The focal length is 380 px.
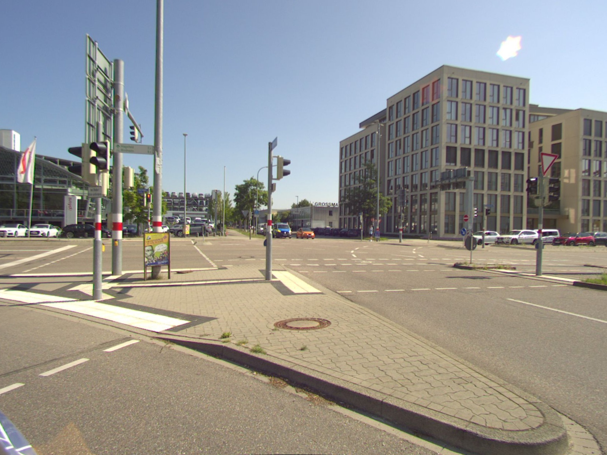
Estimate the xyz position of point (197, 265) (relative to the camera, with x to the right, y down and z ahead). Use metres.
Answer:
(-4.05, 1.41, 14.30)

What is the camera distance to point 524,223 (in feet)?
212

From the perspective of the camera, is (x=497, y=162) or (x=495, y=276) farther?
(x=497, y=162)

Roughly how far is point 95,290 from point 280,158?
5.43 m

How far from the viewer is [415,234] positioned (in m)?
66.1

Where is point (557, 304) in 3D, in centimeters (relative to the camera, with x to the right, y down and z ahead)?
(493, 144, 748)

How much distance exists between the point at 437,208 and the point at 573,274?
157 ft

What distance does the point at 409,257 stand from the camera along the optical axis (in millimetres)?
19914

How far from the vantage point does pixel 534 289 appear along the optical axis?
9.48 metres

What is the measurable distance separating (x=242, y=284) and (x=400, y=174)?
6490 centimetres

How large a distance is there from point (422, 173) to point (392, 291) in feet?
194

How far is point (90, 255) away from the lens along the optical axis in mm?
17833

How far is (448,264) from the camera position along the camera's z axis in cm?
1700

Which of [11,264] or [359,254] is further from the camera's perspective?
[359,254]

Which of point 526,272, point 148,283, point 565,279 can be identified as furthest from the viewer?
point 526,272

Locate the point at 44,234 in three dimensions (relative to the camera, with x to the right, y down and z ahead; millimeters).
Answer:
(-22858, 589, 32843)

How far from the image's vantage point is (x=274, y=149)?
9563mm

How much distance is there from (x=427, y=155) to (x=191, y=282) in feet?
194

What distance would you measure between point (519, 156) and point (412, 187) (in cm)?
1798

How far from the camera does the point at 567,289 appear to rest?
9.40m

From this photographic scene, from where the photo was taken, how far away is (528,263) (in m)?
19.0

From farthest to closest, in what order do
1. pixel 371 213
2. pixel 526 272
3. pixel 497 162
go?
1. pixel 497 162
2. pixel 371 213
3. pixel 526 272

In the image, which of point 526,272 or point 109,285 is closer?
point 109,285
